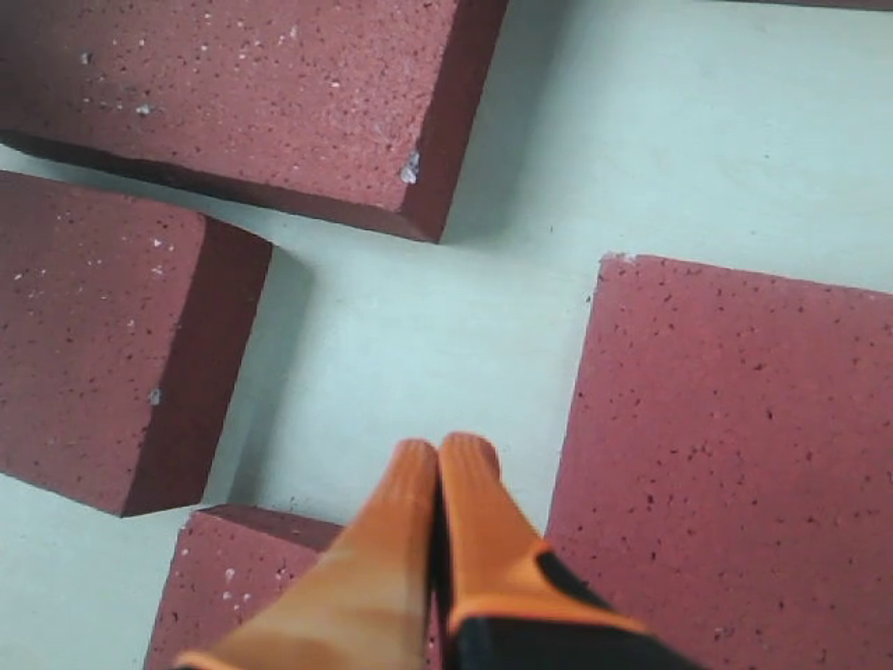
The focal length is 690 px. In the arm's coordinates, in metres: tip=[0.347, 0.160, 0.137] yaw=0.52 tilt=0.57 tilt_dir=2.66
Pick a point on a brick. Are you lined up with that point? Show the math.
Brick: at (129, 296)
Going straight down, the gripper lands at: (565, 435)
Error right in the image: about -0.166 m
Error up in the image: about 0.050 m
Image right, in the arm's axes = (cos(yaw), sin(yaw)) = (cos(0.52), sin(0.52)) = (0.868, 0.497)
Image up, in the arm's axes = (-sin(yaw), cos(yaw)) = (-0.497, 0.868)
Move = error right * image right + error up * image up = -0.166 * (0.868, 0.497) + 0.050 * (-0.497, 0.868) = (-0.169, -0.039) m
New position = tip + move = (0.347, 0.160) + (-0.169, -0.039) = (0.178, 0.121) m
Length of the move = sqrt((-0.169)^2 + (-0.039)^2) = 0.173 m
Lined up (within 0.02 m)? 0.173 >= 0.02, so no
